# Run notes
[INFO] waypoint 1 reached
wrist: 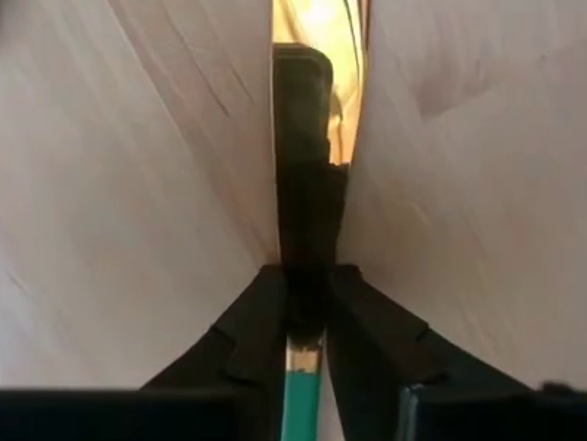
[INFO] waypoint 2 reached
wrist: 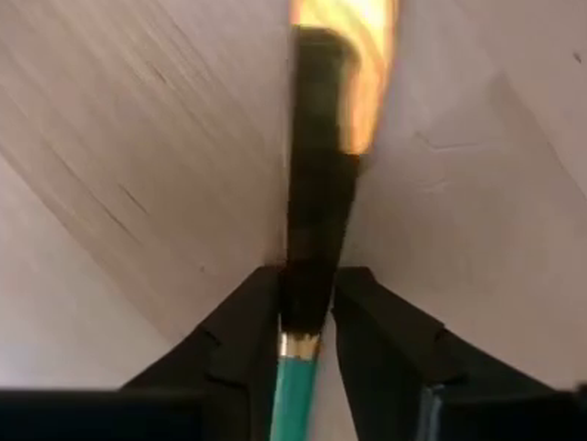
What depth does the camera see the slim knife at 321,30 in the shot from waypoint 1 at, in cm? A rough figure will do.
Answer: The slim knife at 321,30 in the shot from waypoint 1 sits about 9 centimetres away.
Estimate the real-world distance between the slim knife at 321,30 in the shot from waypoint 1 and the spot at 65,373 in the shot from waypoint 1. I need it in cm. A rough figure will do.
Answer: Around 10 centimetres, point to point.
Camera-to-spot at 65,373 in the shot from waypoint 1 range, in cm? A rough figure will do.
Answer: Approximately 11 centimetres.
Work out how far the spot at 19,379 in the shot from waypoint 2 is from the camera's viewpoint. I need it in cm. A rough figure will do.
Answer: 10 centimetres, roughly.
